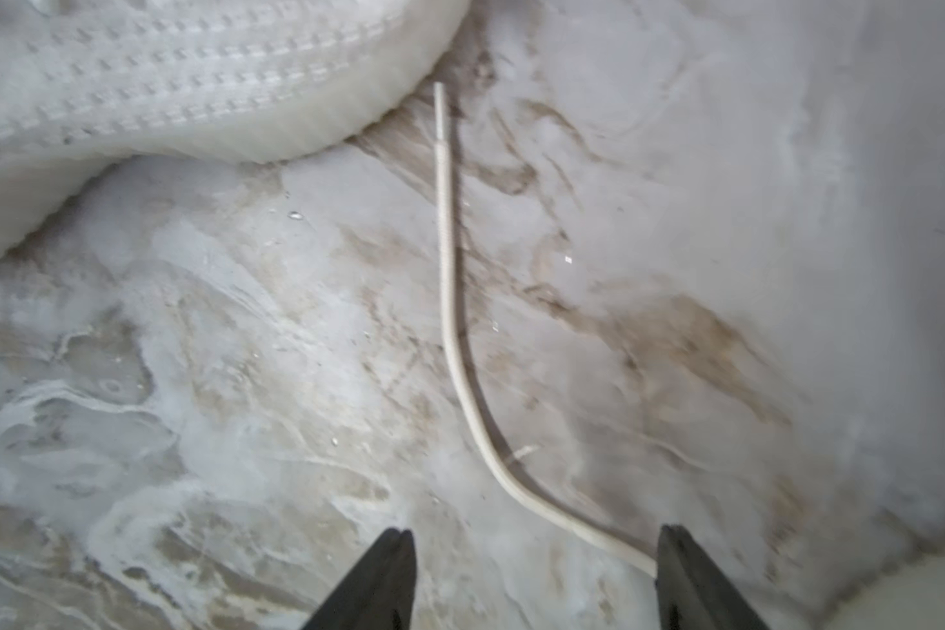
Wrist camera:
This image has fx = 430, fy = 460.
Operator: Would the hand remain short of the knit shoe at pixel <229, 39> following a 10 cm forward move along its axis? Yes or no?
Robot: no
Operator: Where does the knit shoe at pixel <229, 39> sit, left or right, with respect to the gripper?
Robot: Pretty sure it's left.
